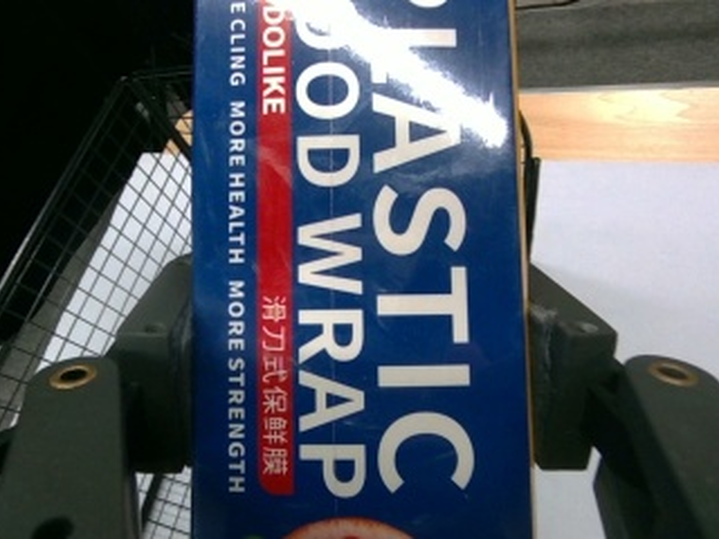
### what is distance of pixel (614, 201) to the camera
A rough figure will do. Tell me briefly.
It's about 32 centimetres away.

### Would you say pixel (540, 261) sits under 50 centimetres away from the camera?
yep

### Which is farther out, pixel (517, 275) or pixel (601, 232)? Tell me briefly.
It would be pixel (601, 232).

